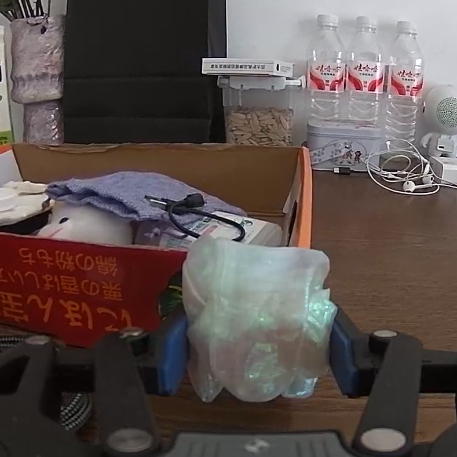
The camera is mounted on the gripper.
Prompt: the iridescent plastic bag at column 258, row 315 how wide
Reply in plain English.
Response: 4.2 centimetres or so.

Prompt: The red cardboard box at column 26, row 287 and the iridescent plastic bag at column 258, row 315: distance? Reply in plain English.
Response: Best guess: 15.3 centimetres.

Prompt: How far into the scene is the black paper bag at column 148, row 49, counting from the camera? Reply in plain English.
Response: Its depth is about 58.7 centimetres.

